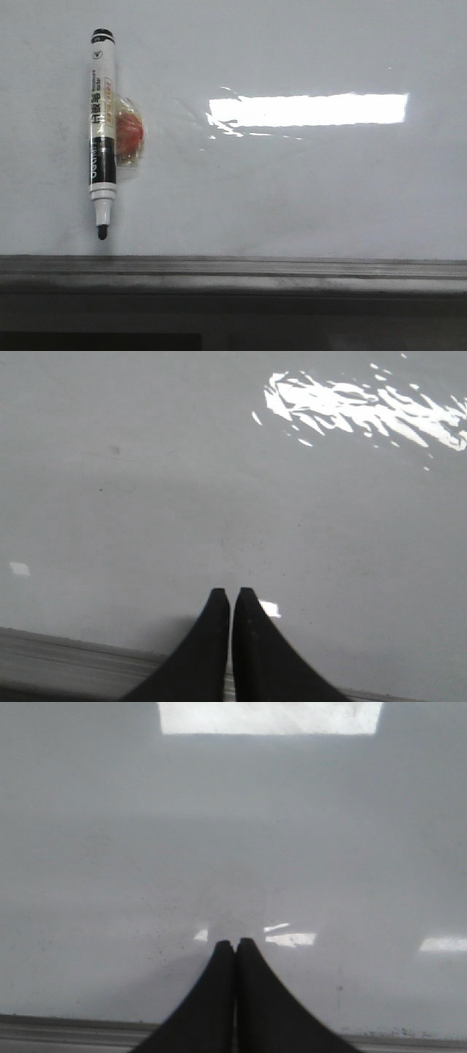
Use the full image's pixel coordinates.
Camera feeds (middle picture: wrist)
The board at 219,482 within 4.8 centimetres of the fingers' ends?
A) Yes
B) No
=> B
